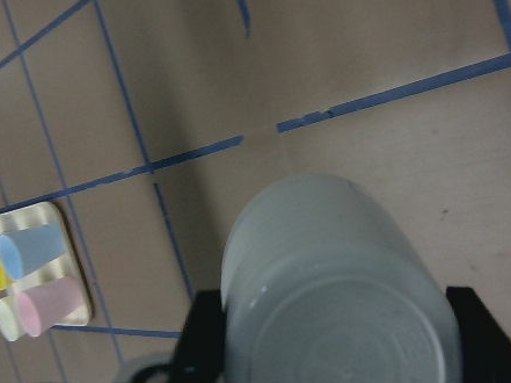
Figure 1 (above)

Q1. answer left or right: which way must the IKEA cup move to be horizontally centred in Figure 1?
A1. right

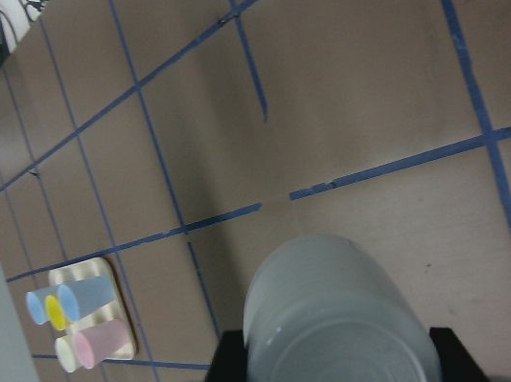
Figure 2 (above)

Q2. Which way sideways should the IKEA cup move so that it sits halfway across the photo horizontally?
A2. right

